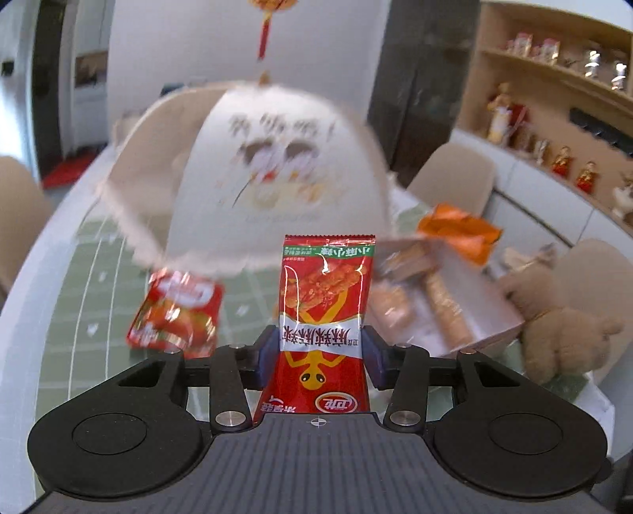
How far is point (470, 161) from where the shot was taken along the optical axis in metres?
1.189

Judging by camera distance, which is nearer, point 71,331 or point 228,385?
point 228,385

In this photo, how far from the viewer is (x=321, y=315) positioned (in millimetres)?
148

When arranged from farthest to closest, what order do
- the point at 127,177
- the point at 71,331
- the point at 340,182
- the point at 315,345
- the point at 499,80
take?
1. the point at 499,80
2. the point at 127,177
3. the point at 340,182
4. the point at 71,331
5. the point at 315,345

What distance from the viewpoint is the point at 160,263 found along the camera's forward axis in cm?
38.6

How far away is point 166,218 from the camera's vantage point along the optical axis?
47.8cm

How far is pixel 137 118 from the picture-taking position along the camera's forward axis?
67.5 cm

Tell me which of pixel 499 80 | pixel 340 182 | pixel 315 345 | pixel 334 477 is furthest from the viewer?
pixel 499 80

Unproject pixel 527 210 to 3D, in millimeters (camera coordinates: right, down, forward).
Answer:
(901, -217, 1022)

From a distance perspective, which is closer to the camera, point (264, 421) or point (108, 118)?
point (264, 421)

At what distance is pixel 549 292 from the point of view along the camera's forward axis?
340mm

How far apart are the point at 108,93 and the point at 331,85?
1.523 meters

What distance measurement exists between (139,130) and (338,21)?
1.742 meters

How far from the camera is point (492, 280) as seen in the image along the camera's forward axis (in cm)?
44.7

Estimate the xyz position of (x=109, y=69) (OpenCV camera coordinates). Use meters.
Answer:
(-1.278, -1.178, 1.190)

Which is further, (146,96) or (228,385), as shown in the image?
(146,96)

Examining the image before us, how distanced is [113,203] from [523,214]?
142.2cm

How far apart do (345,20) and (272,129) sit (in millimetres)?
1823

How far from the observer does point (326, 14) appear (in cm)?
146.3

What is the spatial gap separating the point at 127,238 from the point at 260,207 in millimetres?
237

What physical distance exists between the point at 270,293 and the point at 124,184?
473mm

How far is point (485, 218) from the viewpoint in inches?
47.97

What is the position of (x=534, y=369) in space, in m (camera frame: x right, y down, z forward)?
(0.294, 0.147, 0.302)
